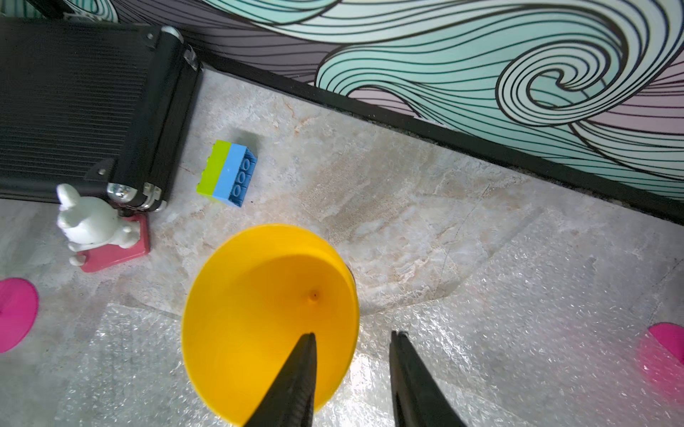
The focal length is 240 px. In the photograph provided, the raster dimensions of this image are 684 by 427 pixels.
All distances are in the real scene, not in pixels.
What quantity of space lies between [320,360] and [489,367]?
22.1 cm

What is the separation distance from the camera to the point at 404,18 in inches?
9.15

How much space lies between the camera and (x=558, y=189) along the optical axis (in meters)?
0.296

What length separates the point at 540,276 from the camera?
275mm

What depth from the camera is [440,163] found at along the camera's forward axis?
1.004 ft

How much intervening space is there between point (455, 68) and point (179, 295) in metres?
0.381

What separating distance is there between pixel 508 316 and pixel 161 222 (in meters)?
0.412

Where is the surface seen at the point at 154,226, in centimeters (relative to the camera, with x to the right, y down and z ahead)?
(-23.0, 1.6, 28.6)

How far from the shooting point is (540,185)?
0.298 m

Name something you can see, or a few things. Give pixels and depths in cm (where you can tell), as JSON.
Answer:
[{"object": "case", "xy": [73, 103], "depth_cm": 25.9}, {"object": "yellow goblet", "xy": [270, 325]}, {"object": "rabbit figurine", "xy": [89, 222], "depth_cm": 21.7}]

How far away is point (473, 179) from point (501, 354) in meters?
0.185

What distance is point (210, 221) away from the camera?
28.7 cm

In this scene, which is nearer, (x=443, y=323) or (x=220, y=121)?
(x=443, y=323)

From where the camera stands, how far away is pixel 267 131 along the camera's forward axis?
0.317 meters

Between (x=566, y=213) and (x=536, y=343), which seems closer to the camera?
(x=536, y=343)

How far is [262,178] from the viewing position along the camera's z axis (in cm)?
30.2

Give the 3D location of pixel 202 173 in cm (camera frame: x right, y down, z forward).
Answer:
(-16.7, -4.1, 27.6)
